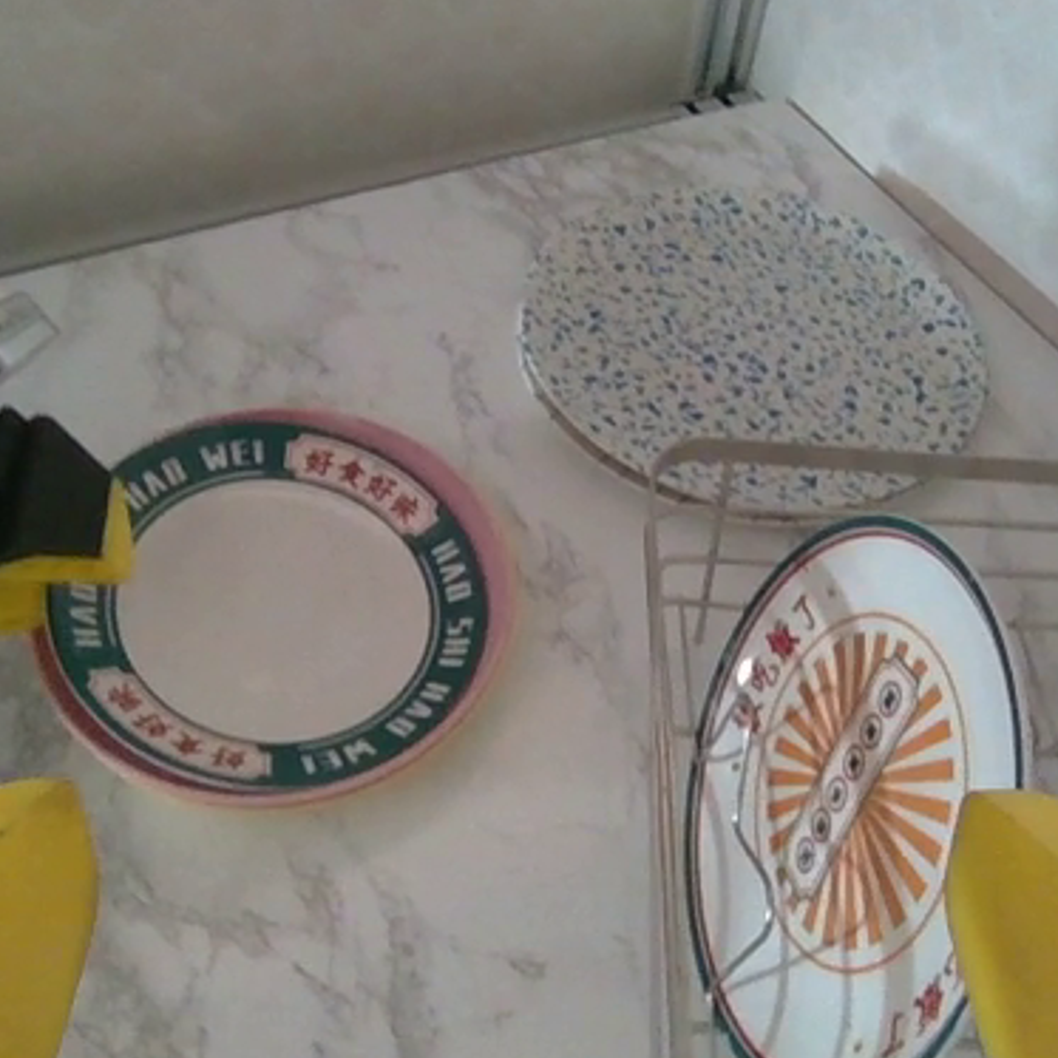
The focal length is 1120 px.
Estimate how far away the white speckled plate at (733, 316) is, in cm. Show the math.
Real span ≈ 25.3 cm
Opposite edges: (524, 342), (965, 310)
Apparent span = √((965 - 524)² + (342 - 310)²) = 442 px
Depth = focal length × real span / apparent span = 1120 × 25.3 / 442 = 64.1 cm
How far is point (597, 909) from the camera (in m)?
0.422
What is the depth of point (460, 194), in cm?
71.8
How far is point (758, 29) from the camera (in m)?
0.827
